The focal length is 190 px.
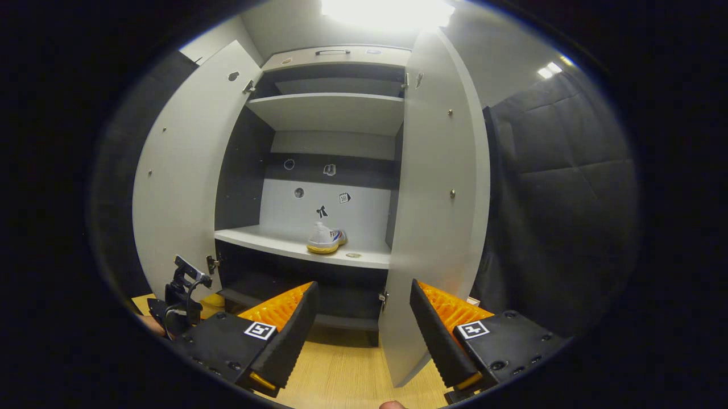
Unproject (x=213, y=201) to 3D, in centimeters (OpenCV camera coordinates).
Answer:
(-38.4, -2.2, 34.1)

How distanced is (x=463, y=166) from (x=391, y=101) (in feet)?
1.269

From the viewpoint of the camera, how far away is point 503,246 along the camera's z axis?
708 mm

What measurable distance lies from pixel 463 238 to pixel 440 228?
0.043 meters

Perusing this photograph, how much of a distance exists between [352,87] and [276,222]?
625 mm

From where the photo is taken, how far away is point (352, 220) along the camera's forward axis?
25.25 inches

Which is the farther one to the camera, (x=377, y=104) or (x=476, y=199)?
(x=377, y=104)

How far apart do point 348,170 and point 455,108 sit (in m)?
0.521

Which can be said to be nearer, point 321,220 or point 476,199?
point 476,199

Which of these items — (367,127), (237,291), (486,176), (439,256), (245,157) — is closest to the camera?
(486,176)

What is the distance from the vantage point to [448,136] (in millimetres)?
159

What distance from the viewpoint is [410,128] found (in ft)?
1.044

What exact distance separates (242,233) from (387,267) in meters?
0.399

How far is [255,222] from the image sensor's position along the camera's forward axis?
1.917 ft

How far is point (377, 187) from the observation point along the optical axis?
2.107 feet

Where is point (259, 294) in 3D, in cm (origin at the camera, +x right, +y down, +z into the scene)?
(-28.6, 26.1, 37.7)

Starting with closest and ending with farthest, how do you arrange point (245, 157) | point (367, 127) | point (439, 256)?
point (439, 256)
point (245, 157)
point (367, 127)

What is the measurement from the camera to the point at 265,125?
52.4cm

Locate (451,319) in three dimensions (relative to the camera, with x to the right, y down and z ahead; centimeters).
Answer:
(5.1, 7.4, 8.0)

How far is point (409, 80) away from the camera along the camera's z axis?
331mm

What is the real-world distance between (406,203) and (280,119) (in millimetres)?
535

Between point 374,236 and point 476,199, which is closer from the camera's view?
point 476,199

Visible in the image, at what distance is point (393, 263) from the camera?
333 mm
